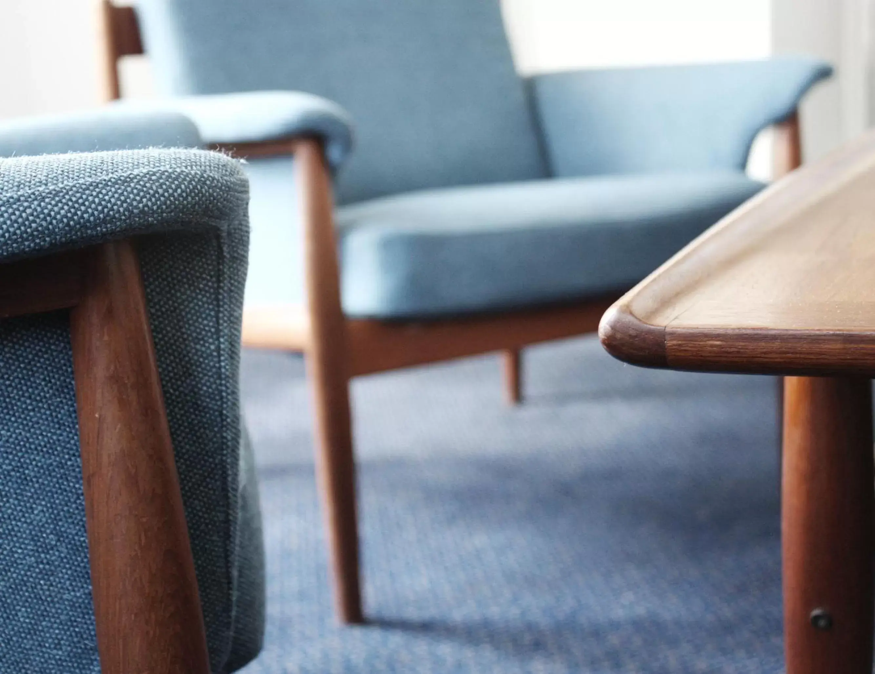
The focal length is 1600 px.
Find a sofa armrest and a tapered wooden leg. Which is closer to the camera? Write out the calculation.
Sofa armrest: at (665, 114), depth ≈ 216.5 cm
Tapered wooden leg: at (330, 381), depth ≈ 172.7 cm
Compare the depths: 172.7 < 216.5
Closer: tapered wooden leg
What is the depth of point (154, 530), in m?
1.15
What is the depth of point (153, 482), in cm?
114.6
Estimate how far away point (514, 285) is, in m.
1.77
